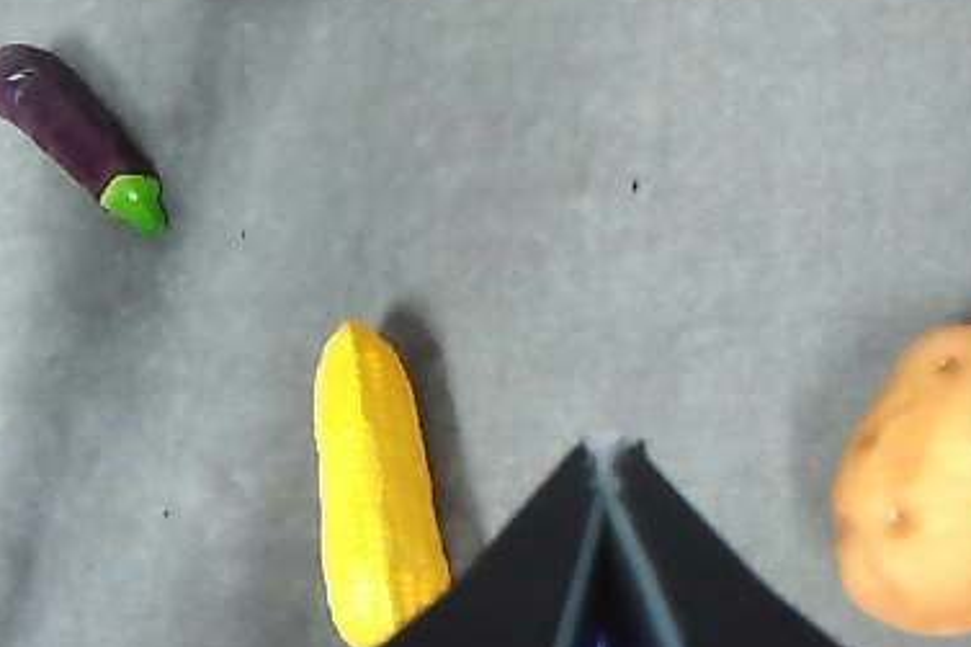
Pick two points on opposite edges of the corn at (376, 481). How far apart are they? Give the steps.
Actual size ≈ 4.2 cm
Edges: (319, 493), (425, 471)
Size in pixels = √((425 - 319)² + (493 - 471)²) = 108 px
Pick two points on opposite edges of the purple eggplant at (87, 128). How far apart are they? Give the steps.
Actual size ≈ 3.7 cm
Edges: (57, 163), (105, 109)
Size in pixels = √((105 - 57)² + (163 - 109)²) = 72 px
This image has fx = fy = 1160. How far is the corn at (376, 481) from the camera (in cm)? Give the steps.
Depth = focal length · actual size / size in pixels = 1160 · 4.2 / 108 = 45.1 cm
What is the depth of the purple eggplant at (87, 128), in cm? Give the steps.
Depth = focal length · actual size / size in pixels = 1160 · 3.7 / 72 = 59.6 cm
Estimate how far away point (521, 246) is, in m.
0.486
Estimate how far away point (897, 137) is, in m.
0.418
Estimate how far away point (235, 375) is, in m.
0.547
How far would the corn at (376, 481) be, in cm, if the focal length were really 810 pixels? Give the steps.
Depth = focal length · actual size / size in pixels = 810 · 4.2 / 108 = 31.5 cm
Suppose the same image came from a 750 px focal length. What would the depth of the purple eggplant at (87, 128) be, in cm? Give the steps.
Depth = focal length · actual size / size in pixels = 750 · 3.7 / 72 = 38.5 cm
